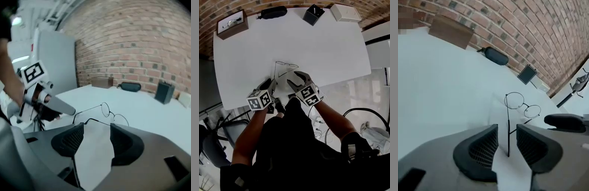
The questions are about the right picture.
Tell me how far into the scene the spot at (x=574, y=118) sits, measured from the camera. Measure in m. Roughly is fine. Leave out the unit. 0.12
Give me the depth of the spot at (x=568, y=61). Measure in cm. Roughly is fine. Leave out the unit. 65
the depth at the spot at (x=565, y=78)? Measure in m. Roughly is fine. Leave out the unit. 0.91
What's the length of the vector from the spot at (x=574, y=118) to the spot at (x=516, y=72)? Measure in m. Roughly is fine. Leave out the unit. 0.56
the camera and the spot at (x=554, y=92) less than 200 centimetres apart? yep
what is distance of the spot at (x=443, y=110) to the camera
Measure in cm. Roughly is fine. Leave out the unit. 13
